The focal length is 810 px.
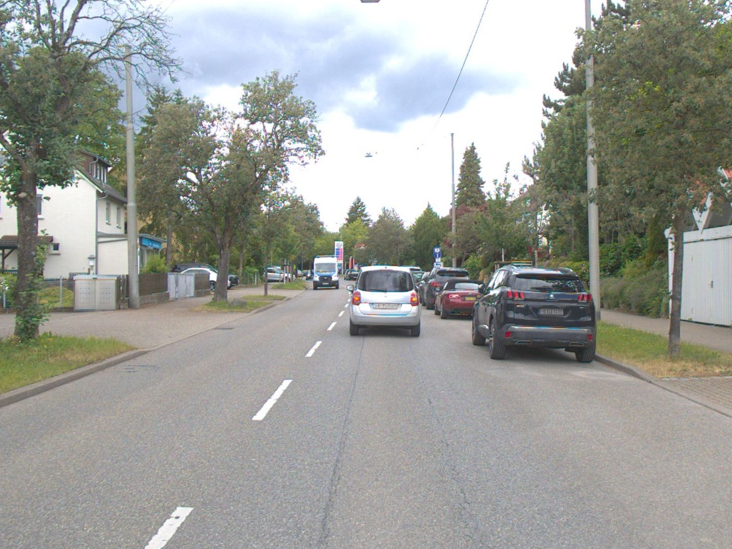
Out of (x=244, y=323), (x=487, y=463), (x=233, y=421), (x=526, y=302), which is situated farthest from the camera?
(x=244, y=323)

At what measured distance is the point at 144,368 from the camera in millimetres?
13723

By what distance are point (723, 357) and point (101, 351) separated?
35.7 feet

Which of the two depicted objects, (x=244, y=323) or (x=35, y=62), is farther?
(x=244, y=323)

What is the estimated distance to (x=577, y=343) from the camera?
45.4 feet

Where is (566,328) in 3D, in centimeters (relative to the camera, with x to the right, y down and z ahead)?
(342, 88, 1374)

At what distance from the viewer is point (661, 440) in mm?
7529

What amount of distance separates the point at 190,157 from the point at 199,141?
207 inches

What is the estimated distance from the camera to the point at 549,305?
45.3ft

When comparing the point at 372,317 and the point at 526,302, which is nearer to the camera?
the point at 526,302

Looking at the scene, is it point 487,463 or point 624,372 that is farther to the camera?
point 624,372

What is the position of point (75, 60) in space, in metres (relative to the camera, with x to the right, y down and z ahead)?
(-5.68, -4.00, 16.08)

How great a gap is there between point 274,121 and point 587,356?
65.1ft

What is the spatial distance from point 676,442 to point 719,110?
7631 millimetres

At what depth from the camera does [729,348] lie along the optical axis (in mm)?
15275

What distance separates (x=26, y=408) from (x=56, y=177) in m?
6.18

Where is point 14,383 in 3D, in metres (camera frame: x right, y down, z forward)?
(-4.74, 1.40, 11.18)

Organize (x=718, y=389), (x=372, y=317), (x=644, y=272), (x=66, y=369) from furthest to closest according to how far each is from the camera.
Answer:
(x=644, y=272) > (x=372, y=317) > (x=66, y=369) > (x=718, y=389)

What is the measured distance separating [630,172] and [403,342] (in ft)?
19.8

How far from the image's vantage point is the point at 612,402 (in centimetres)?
982

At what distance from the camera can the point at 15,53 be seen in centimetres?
1389

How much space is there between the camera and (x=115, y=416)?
899 centimetres

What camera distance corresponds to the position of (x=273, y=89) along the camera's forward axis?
33.0 metres
